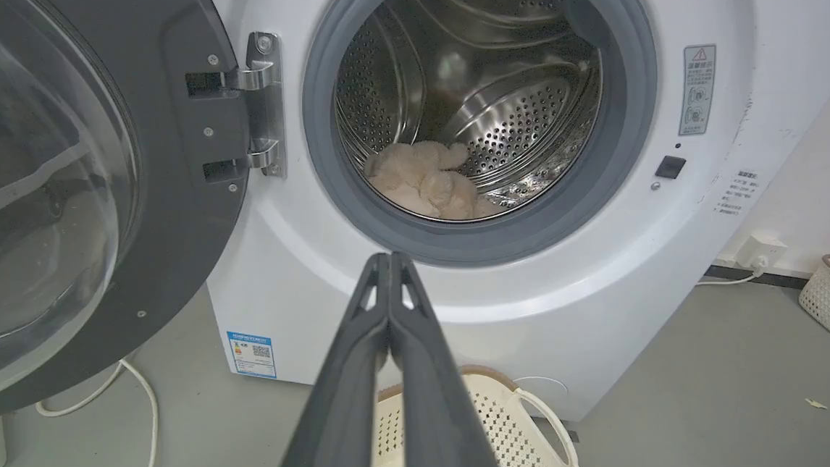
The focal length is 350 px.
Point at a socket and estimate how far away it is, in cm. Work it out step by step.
Pixel: (760, 245)
Endpoints: (747, 268), (772, 236)
Span in pixels = sqrt((772 - 747)^2 + (268 - 236)^2) = 41 px
True span ≈ 11.1 cm
Depth = focal length * true span / span in pixels = 350 * 11.1 / 41 = 94.8 cm
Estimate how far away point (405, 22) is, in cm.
61.9
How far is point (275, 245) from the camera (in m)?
0.432
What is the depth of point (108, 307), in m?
0.318
